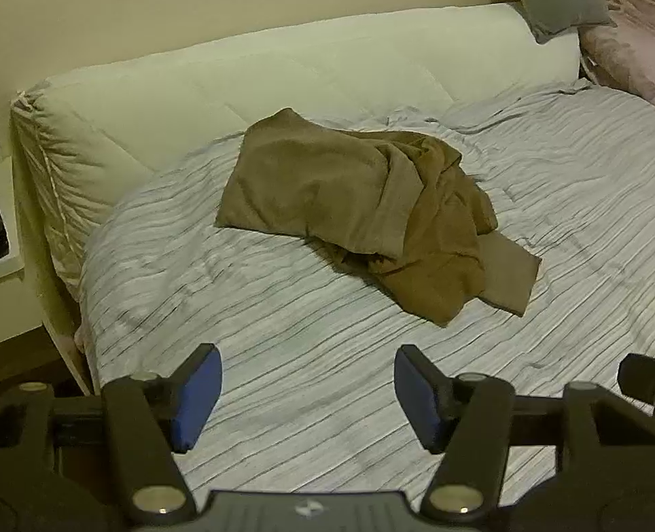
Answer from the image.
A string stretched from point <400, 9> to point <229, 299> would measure 96 cm.
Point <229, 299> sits 60 cm from the camera.
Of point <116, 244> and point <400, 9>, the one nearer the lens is point <116, 244>.
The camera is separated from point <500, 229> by 77 cm.
